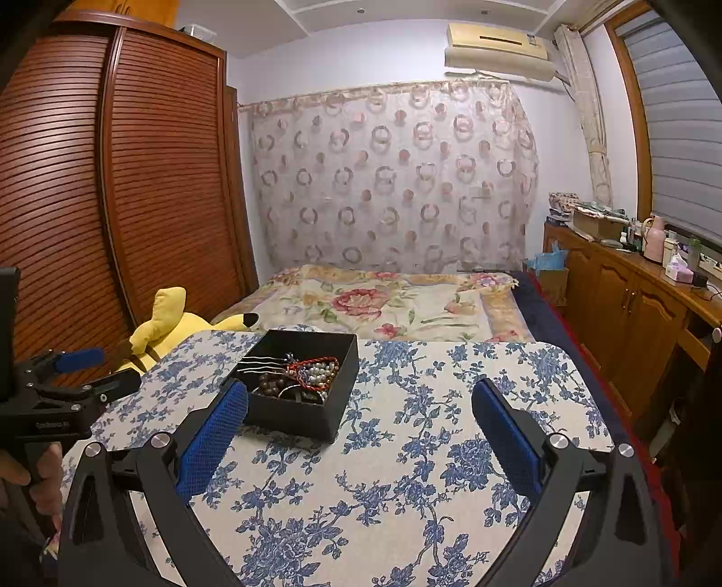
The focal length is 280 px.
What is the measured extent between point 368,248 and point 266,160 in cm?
116.0

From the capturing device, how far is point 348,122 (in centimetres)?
183.2

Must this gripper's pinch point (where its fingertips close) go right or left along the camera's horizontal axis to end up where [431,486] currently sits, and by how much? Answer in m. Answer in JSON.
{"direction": "right", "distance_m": 0.064}

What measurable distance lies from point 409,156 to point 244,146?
1.407 metres

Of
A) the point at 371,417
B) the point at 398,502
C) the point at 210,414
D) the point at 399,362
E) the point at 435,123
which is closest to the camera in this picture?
the point at 210,414

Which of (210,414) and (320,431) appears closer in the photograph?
(210,414)

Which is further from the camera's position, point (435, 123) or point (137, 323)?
point (435, 123)

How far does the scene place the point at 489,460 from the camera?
0.712ft

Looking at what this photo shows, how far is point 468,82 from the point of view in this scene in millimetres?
1496

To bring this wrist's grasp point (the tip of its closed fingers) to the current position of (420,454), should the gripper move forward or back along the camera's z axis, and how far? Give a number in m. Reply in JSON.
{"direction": "forward", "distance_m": 0.110}

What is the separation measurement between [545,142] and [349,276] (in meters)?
1.892

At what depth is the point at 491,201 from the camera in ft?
6.067

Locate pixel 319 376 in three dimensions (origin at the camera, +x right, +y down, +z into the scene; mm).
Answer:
(-50, 92, 342)

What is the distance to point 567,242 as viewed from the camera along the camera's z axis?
4.895 feet

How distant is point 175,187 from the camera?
89.9cm

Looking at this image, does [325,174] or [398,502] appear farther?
[325,174]

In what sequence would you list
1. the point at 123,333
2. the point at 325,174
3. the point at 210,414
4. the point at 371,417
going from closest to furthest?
the point at 210,414, the point at 371,417, the point at 123,333, the point at 325,174

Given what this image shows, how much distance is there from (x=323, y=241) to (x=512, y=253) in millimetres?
1552

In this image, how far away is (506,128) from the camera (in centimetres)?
158.1

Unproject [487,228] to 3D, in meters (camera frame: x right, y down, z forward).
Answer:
(0.992, -0.588, 1.942)

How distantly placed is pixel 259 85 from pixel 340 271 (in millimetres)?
1929

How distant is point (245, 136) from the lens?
197.9 cm

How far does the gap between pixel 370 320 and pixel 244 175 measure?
72.41 inches

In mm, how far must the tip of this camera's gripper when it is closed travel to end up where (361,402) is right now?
204

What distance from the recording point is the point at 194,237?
1.064m

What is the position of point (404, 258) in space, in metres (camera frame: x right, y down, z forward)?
(0.369, -0.367, 2.199)

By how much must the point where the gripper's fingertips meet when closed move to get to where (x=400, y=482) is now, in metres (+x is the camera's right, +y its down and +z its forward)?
(0.036, 0.125, 0.084)
